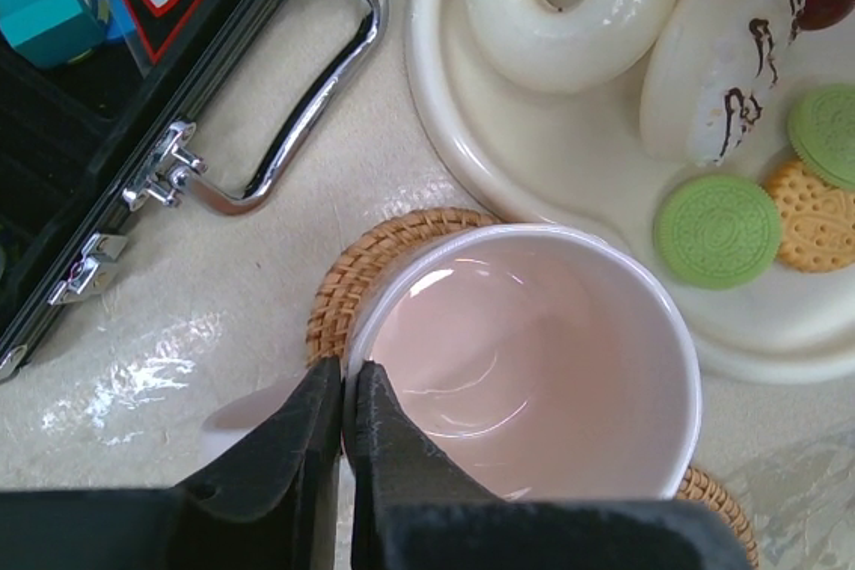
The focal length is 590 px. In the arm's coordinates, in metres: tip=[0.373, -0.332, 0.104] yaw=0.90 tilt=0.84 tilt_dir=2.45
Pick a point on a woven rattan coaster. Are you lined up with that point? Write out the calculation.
Woven rattan coaster: at (350, 276)
Spot straight below the gripper: (351, 336)
Gap right in the image ≈ 0.000 m
Gap up in the image ≈ 0.023 m
Image right, in the arm's axes = (cos(yaw), sin(yaw)) = (cos(0.90), sin(0.90)) = (0.622, 0.783)
Image up, in the arm's axes = (-sin(yaw), cos(yaw)) = (-0.783, 0.622)
Move = gap right × image right + gap up × image up = 0.000 × (0.622, 0.783) + 0.023 × (-0.783, 0.622) = (-0.018, 0.014) m
Target = tip + move = (0.373, -0.332) + (-0.018, 0.014) = (0.355, -0.318) m
Length of the move = √((-0.018)² + 0.014²) = 0.023 m
Lined up (within 0.02 m)? 0.023 ≥ 0.02, so no
